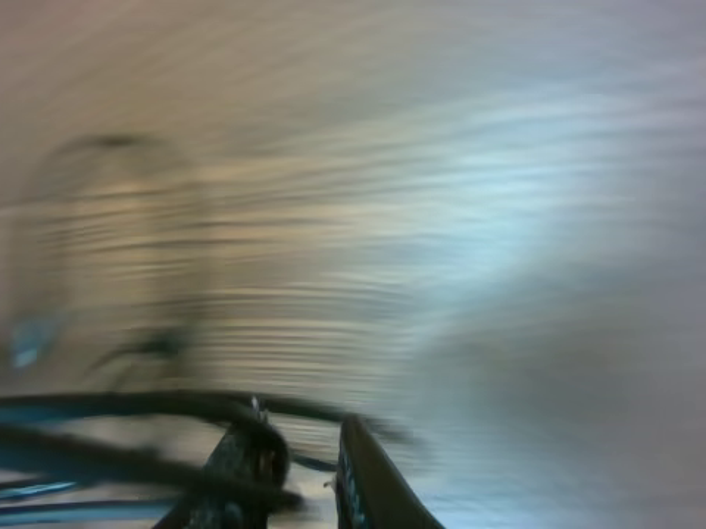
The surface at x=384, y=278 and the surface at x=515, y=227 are 0.06 meters apart.
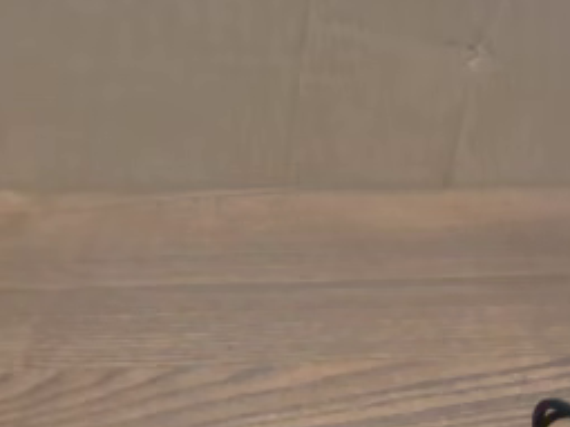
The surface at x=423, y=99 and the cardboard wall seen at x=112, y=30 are 0.27 meters apart.
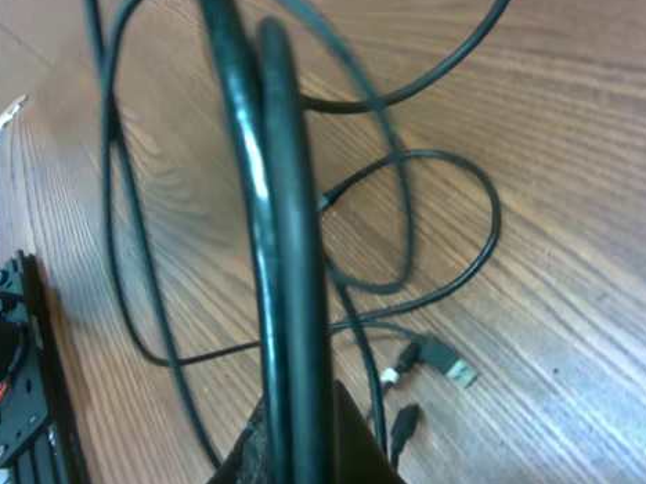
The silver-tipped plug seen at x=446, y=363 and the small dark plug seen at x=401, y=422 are 0.04 meters apart.
